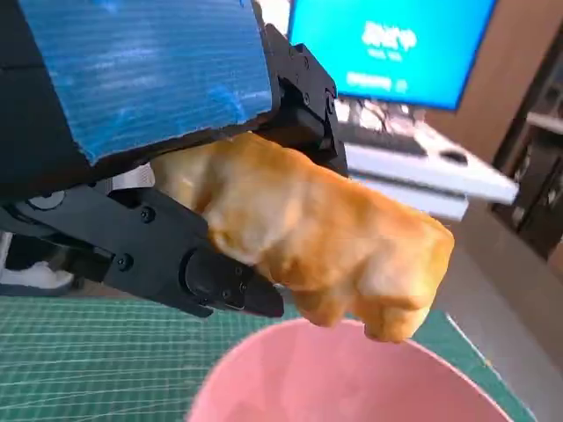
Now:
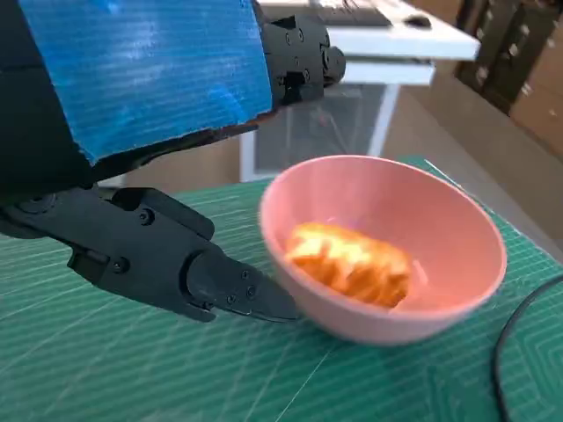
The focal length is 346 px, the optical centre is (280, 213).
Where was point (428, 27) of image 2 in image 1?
[465, 163]
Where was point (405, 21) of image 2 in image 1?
[441, 153]
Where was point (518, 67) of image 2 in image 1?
[557, 215]
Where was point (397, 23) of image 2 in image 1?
[432, 154]
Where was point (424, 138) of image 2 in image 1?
[452, 269]
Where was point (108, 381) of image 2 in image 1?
out of view
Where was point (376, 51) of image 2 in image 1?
[408, 176]
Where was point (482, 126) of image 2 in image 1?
[517, 267]
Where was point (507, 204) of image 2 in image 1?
[545, 366]
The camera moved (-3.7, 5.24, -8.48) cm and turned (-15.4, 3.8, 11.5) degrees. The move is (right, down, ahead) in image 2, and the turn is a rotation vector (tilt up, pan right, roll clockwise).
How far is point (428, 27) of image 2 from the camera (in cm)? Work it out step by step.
In image 1: (465, 163)
Lens distortion: small
With the camera's turn undone = (465, 163) rotated by (15.4, -3.8, -11.5) degrees = (428, 28)
Disparity in y = 28 − 27 = 1 px, too small to triangulate
Depth ≈ 112.1 cm
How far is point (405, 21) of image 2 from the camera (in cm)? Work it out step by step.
In image 1: (441, 153)
Lens distortion: small
With the camera's turn undone = (441, 153) rotated by (15.4, -3.8, -11.5) degrees = (403, 21)
Disparity in x = 403 − 405 = -2 px, too small to triangulate
Depth ≈ 114.5 cm
